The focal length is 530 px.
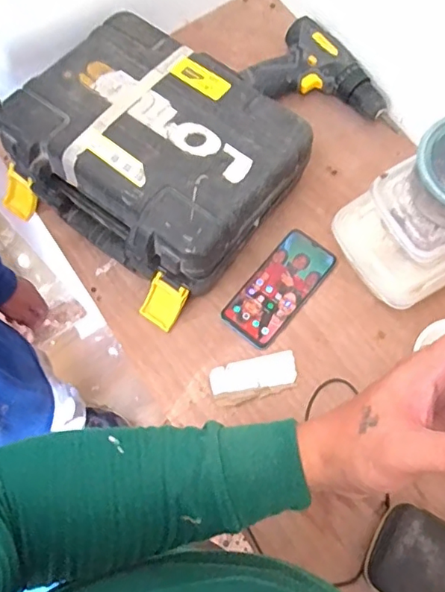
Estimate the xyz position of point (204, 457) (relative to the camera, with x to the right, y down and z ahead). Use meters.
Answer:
(-0.012, 0.104, 0.340)

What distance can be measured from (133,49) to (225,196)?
24.6 cm

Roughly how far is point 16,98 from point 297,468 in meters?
0.557

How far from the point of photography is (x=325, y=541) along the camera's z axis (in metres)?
0.600

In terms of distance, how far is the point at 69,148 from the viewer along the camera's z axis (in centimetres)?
61.6

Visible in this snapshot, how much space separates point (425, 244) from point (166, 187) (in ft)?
0.956

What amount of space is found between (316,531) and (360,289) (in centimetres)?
30.5

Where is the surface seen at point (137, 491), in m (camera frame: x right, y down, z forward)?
(-0.054, 0.124, 0.333)

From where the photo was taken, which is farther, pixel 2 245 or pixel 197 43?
pixel 2 245

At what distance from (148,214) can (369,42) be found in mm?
513

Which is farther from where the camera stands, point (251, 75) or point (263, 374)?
point (251, 75)

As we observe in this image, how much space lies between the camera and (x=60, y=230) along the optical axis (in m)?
0.748

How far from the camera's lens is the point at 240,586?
335 mm

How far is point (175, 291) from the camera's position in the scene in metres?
0.657

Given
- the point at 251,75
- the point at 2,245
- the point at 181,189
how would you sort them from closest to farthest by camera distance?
the point at 181,189 → the point at 251,75 → the point at 2,245

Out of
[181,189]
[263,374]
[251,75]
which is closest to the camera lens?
[181,189]

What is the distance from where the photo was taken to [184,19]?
2.708 ft

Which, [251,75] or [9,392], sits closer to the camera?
[9,392]

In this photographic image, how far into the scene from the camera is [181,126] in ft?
2.097

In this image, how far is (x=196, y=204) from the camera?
23.58 inches

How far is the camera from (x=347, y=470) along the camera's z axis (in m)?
0.310

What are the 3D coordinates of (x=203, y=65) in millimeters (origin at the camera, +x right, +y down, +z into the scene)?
(-25, -297, 694)

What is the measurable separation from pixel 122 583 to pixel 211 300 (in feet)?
1.324
